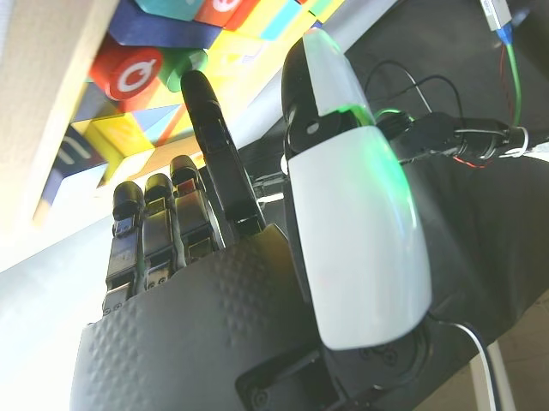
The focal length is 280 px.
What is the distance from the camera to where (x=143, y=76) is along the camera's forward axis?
0.381 feet

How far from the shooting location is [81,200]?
6.03 inches

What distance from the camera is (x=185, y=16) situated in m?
0.107

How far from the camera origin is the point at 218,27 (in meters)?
0.130

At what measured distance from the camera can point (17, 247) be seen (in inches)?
8.69

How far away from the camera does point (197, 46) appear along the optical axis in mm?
130
